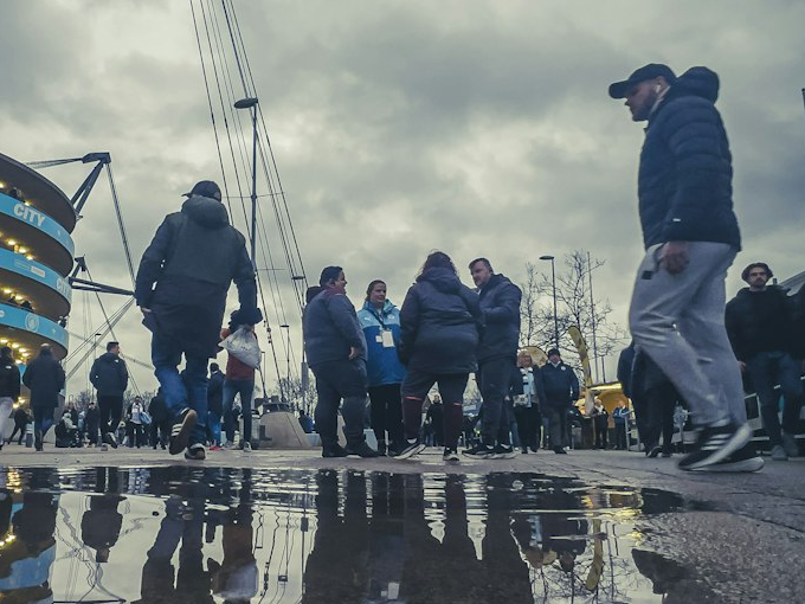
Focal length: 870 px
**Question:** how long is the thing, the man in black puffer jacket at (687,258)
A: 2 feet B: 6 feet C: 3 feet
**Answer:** B

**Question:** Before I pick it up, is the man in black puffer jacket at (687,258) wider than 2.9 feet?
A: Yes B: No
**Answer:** B

